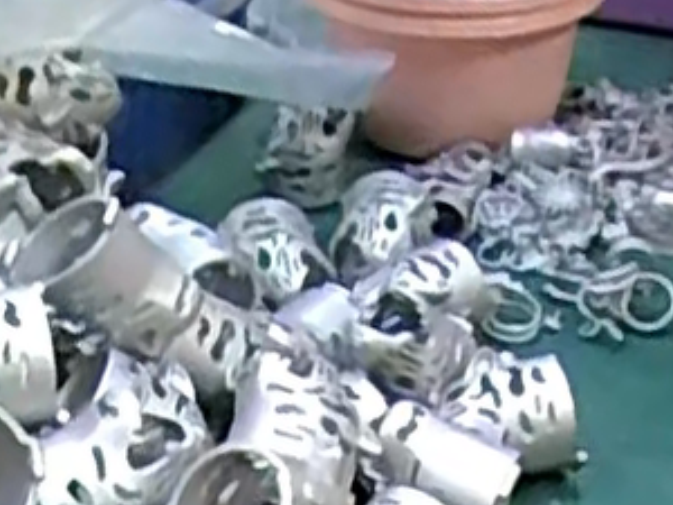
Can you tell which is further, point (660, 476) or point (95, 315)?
point (660, 476)

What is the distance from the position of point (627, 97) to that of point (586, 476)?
0.988ft

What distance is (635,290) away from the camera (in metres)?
0.566

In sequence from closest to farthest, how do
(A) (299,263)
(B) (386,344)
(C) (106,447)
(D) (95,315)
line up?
1. (C) (106,447)
2. (D) (95,315)
3. (B) (386,344)
4. (A) (299,263)

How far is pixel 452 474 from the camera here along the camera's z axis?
432 millimetres

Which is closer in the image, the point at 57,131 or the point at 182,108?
the point at 57,131

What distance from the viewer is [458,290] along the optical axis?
21.21 inches

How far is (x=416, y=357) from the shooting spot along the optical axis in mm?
475

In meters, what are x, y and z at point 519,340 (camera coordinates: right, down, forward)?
(0.073, 0.035, 0.561)

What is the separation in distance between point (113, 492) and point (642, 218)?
320mm

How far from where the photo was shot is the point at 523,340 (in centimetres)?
56.0

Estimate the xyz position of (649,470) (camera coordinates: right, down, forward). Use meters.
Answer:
(0.108, 0.075, 0.480)

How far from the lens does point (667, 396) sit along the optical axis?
51.4 cm

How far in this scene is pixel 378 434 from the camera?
0.435 metres

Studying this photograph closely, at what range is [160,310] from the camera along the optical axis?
0.434 meters

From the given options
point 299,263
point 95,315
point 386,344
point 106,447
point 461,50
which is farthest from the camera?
point 461,50

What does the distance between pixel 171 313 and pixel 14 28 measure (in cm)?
14.0

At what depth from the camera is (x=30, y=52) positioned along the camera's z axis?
51.5 cm

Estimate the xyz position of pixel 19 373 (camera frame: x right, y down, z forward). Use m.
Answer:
(-0.083, 0.032, 0.380)

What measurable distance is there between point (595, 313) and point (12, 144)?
0.233m

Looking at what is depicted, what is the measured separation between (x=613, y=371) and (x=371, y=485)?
140mm

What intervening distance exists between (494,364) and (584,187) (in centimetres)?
19.1

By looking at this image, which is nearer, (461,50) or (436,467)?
(436,467)
